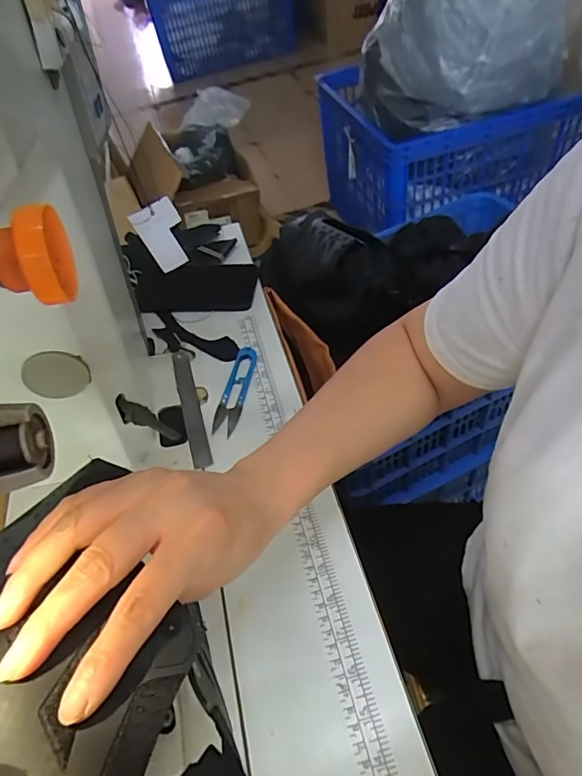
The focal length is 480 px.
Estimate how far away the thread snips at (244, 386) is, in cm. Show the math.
Edge pixels: (246, 346), (214, 434)
Physical span ~ 10.1 cm
Span in the image = sqrt((246 - 214)**2 + (434 - 346)**2) = 94 px
Depth = focal length * physical span / span in the image = 480 * 10.1 / 94 = 51.6 cm
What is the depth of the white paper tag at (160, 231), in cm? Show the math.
Edge pixels: (147, 206), (181, 266)
Physical span ~ 6.0 cm
Span in the image = sqrt((181 - 147)**2 + (266 - 206)**2) = 69 px
Depth = focal length * physical span / span in the image = 480 * 6.0 / 69 = 41.7 cm
